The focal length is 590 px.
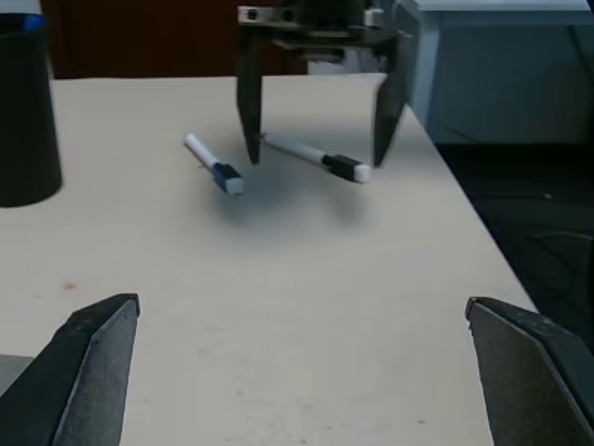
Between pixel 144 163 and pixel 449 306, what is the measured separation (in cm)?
26.3

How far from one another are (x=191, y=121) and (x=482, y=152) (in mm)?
1914

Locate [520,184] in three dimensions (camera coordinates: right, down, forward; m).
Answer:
(0.773, -0.133, 2.105)

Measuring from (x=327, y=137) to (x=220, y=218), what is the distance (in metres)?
0.159

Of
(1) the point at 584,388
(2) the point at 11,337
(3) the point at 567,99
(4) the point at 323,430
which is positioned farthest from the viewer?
(3) the point at 567,99

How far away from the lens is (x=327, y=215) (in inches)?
15.02

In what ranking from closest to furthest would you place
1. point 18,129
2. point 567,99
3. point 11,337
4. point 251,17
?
1. point 11,337
2. point 251,17
3. point 18,129
4. point 567,99

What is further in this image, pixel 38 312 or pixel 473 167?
pixel 473 167

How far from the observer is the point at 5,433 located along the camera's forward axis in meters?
0.073

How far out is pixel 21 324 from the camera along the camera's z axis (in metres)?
0.278

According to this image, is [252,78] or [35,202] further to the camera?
[35,202]

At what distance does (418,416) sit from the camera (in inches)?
9.21

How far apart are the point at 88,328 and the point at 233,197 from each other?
308 mm

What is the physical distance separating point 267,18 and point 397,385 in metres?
0.201

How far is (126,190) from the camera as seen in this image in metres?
0.411

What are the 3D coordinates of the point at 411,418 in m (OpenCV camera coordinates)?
(0.046, 0.078, 0.233)

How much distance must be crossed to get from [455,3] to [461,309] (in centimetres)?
118.8

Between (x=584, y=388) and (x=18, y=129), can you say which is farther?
(x=18, y=129)

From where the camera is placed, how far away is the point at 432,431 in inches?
8.95

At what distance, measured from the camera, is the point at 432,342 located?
27.4 centimetres

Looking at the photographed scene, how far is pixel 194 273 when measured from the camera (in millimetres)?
320

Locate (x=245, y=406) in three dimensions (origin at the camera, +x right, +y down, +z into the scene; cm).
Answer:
(-2.1, 7.6, 23.6)

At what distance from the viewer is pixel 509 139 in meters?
2.258
